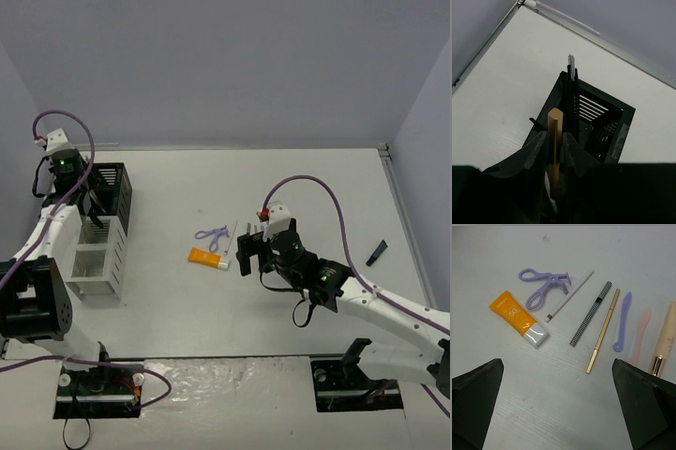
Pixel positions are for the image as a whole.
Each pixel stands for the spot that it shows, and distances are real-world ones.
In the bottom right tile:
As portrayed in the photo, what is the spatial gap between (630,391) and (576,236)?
0.330 metres

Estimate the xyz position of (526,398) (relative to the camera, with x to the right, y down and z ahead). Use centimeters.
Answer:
(-6.1, 9.7, 29.1)

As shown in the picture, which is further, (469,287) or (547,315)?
(469,287)

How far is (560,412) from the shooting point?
283 millimetres

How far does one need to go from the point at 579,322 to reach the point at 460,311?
0.223 meters

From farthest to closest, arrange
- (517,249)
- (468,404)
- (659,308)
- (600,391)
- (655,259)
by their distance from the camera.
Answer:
(517,249) > (655,259) > (659,308) > (600,391) > (468,404)

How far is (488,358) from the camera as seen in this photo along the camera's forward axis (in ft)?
1.019

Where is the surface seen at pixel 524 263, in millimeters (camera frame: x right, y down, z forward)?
(-75, -141, 347)

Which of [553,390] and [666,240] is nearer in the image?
[553,390]

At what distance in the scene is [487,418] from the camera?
4.66 inches

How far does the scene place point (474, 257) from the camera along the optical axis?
1.180ft

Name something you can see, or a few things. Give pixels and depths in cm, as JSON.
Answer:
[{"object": "thin white pencil", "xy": [570, 295], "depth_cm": 32.0}, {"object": "white cap", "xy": [535, 334], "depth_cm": 29.6}, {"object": "beige tube", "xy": [666, 337], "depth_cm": 28.2}, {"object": "checkered pencil", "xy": [591, 314], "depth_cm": 30.7}, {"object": "gold pencil", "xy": [603, 331], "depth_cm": 30.1}]

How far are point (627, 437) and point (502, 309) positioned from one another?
28.1 centimetres

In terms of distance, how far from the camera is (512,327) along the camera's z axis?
0.319 m

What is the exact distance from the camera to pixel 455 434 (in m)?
0.081

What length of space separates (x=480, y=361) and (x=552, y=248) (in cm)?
24.7

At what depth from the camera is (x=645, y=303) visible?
0.311 m

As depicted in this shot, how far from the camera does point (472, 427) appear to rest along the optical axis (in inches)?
3.85
